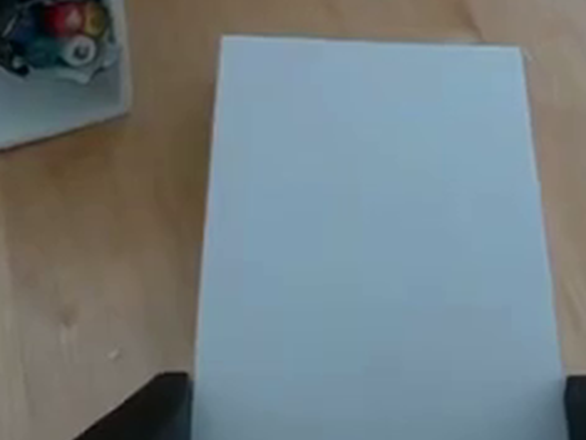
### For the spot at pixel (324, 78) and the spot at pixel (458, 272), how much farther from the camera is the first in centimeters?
2.2

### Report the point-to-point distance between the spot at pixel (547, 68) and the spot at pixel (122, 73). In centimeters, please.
8.0

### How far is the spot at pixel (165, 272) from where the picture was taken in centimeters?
13.6

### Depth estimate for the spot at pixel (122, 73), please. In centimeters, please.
14.8

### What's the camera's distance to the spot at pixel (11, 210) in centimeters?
14.0

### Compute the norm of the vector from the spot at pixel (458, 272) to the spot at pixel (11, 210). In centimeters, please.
7.6

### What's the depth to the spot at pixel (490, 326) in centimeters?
11.3

